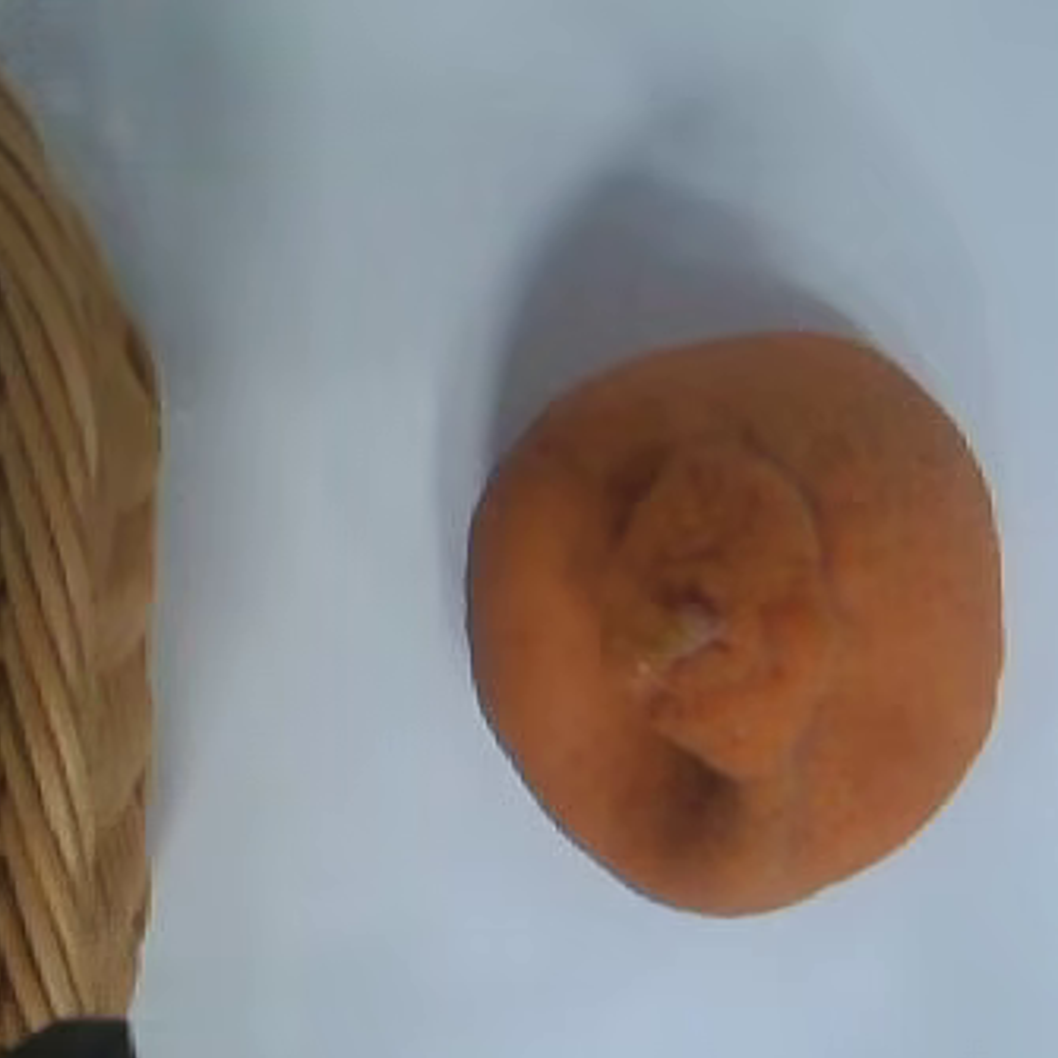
Is the orange's width under 200 mm?
a. Yes
b. No
a. Yes
